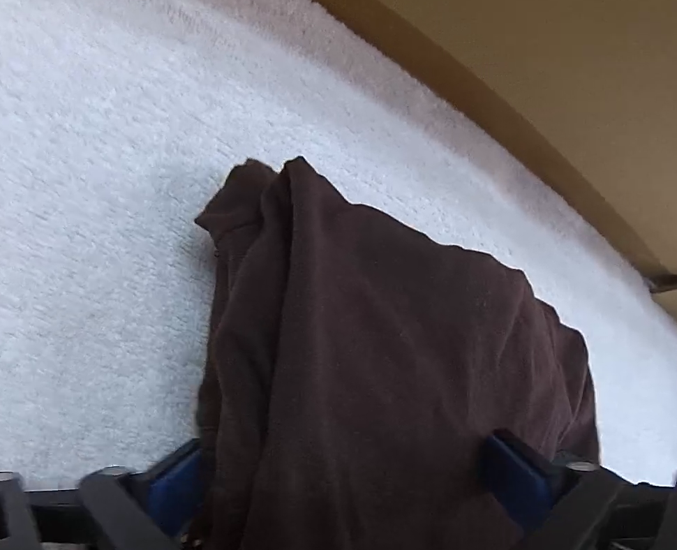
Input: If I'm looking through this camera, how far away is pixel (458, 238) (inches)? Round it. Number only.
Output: 10
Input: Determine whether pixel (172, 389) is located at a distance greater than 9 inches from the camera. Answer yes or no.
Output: no
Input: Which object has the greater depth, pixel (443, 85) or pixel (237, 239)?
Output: pixel (443, 85)
